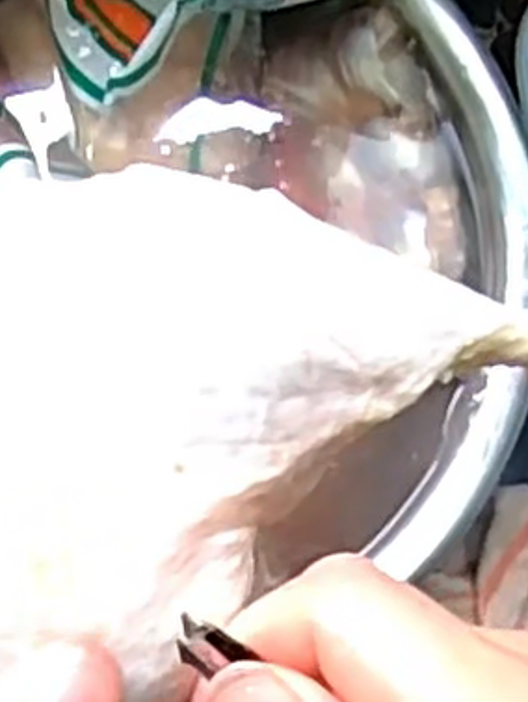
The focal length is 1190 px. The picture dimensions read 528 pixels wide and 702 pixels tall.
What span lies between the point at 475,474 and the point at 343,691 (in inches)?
12.14

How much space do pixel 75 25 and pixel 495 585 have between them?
307 millimetres

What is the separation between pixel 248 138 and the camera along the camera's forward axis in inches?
19.88

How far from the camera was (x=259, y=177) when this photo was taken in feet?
1.666

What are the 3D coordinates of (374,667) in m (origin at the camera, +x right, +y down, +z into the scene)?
(0.017, 0.049, 0.180)

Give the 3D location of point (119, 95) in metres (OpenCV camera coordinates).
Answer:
(-0.058, -0.102, 0.484)

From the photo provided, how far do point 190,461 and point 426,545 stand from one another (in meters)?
0.307

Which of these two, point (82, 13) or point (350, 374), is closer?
point (350, 374)

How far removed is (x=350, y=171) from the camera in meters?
0.517

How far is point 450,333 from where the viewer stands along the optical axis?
215 millimetres

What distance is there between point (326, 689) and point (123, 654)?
3.3 cm

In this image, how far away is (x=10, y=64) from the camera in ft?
1.658

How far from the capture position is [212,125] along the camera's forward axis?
19.72 inches

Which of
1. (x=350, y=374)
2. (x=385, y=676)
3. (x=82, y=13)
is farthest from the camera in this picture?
(x=82, y=13)

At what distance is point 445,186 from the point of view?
1.651 feet

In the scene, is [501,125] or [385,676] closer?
[385,676]

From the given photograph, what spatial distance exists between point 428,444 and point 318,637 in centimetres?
31.0

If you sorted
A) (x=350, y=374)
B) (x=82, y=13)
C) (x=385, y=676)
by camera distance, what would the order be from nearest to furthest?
(x=385, y=676) → (x=350, y=374) → (x=82, y=13)

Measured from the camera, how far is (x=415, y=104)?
0.501 m

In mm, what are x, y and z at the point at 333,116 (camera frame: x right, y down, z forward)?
(30, -100, 514)

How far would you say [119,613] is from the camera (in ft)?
0.606

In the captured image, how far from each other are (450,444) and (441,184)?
109mm
